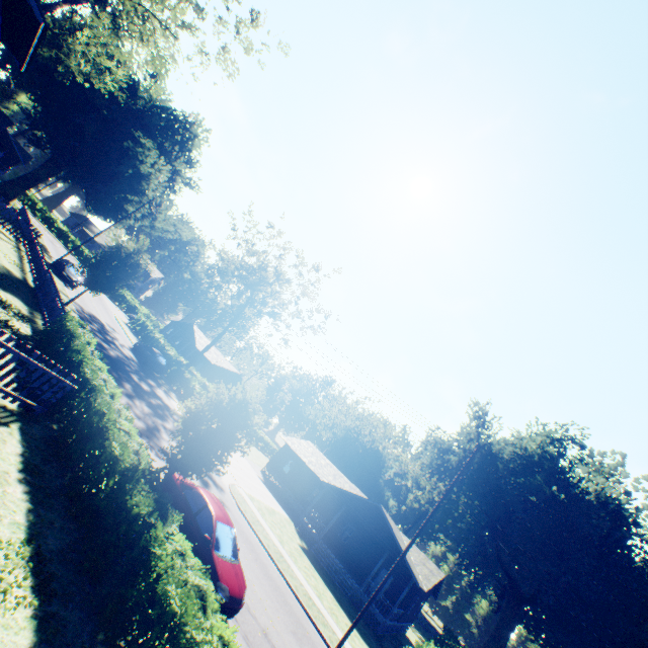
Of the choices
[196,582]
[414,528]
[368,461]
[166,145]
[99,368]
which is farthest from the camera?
[414,528]

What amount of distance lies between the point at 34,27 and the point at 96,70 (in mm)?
34162

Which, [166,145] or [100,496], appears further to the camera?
[166,145]

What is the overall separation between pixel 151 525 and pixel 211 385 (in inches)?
1652

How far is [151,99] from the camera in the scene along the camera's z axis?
45.2 metres

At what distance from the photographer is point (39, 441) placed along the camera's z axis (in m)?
9.30

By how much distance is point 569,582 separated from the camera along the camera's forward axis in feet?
132

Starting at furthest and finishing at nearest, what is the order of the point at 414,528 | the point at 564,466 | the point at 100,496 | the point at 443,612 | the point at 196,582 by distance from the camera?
1. the point at 443,612
2. the point at 414,528
3. the point at 564,466
4. the point at 100,496
5. the point at 196,582

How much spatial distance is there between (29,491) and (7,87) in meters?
115

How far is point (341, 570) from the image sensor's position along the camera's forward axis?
2659 centimetres

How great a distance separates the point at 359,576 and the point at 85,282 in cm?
3392

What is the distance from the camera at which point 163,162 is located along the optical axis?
46.7 metres

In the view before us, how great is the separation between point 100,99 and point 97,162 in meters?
7.70

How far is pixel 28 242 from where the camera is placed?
28.1 meters

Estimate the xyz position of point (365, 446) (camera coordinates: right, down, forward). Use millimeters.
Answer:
(8179, 24335, 64625)

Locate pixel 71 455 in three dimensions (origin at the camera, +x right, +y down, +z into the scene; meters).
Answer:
(-7.16, 3.71, 9.18)

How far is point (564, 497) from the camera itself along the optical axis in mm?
40031

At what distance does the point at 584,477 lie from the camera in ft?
143

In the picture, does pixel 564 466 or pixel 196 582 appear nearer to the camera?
pixel 196 582

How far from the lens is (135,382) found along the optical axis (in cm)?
2339

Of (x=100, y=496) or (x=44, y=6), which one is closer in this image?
(x=100, y=496)

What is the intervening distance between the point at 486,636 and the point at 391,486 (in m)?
42.5

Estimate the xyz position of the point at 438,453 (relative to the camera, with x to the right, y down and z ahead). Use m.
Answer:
(19.52, 21.93, 55.03)
